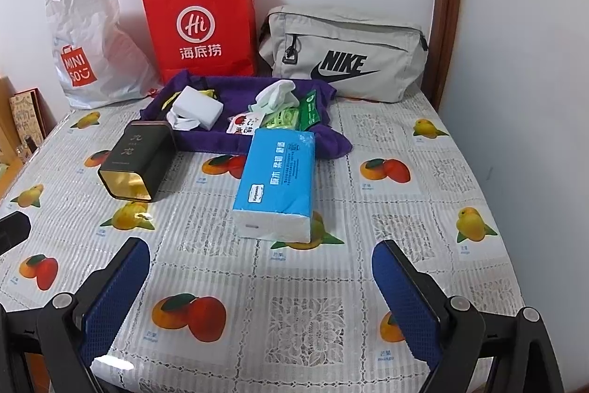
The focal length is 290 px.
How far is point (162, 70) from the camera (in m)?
0.643
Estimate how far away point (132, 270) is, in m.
0.095
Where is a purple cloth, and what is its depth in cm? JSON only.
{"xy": [238, 92], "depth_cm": 61.2}
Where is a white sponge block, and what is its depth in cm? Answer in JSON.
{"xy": [194, 105], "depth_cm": 50.2}
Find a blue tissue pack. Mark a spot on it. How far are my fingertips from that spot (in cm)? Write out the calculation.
Where the fingertips would meet: pixel (263, 240), depth ~ 12.9 cm
Blue tissue pack: pixel (272, 207), depth ~ 31.4 cm
Forward = object depth - fingertip depth = 31.4 - 12.9 = 18.5 cm
Right of the fingertips ~ 1.1 cm
Down from the fingertips ~ 1.4 cm
Distance = sqrt(forward**2 + right**2 + down**2) = sqrt(18.5**2 + 1.1**2 + 1.4**2) = 18.6 cm
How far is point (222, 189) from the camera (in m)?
0.419
